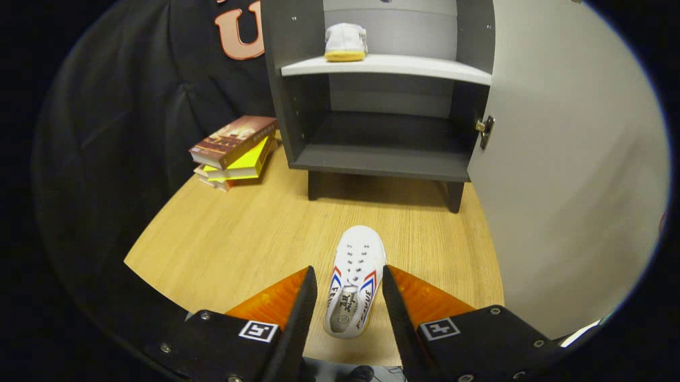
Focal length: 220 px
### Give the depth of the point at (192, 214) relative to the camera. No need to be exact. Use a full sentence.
The distance from the camera to the point at (192, 214) is 50 cm.

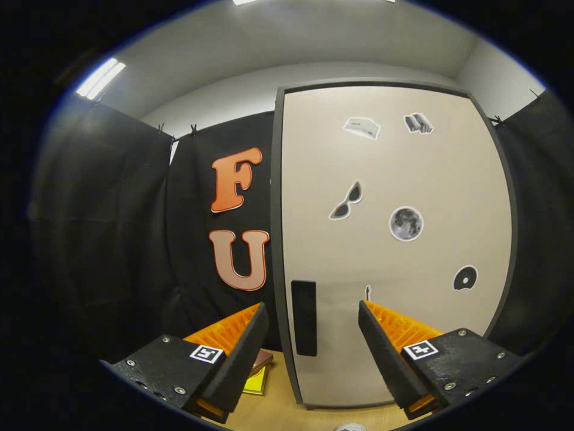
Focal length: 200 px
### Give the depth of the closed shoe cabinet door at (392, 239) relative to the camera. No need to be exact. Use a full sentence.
The distance from the camera to the closed shoe cabinet door at (392, 239) is 22 cm.

